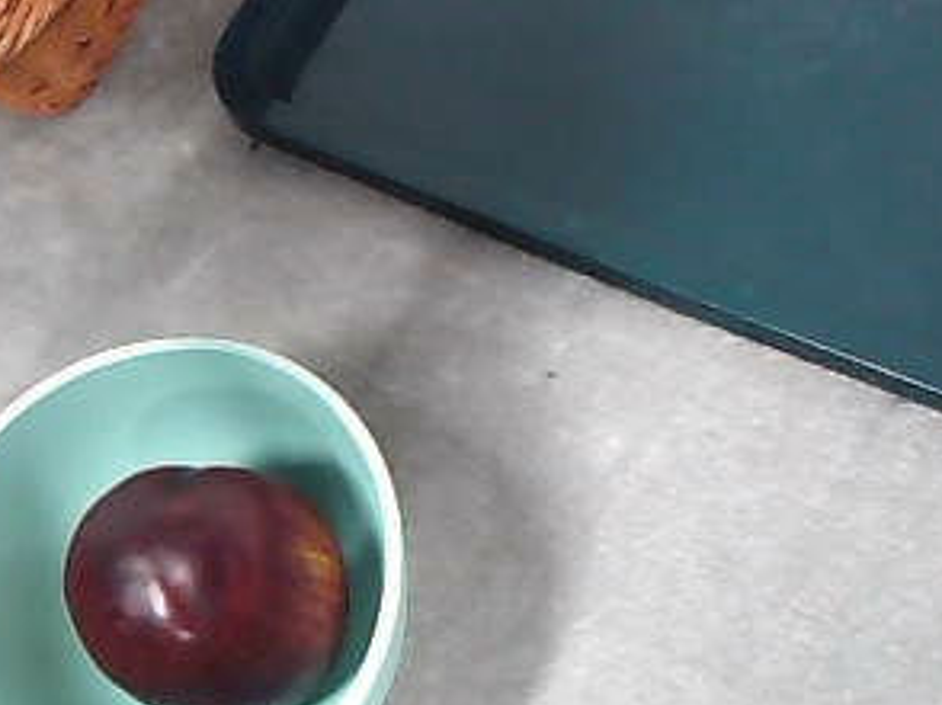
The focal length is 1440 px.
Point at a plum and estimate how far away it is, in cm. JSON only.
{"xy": [203, 591], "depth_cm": 30.6}
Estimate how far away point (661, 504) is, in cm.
34.1
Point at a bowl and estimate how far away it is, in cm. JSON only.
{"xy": [11, 700], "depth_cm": 33.4}
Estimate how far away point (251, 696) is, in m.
0.32
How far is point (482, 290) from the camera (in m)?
0.38
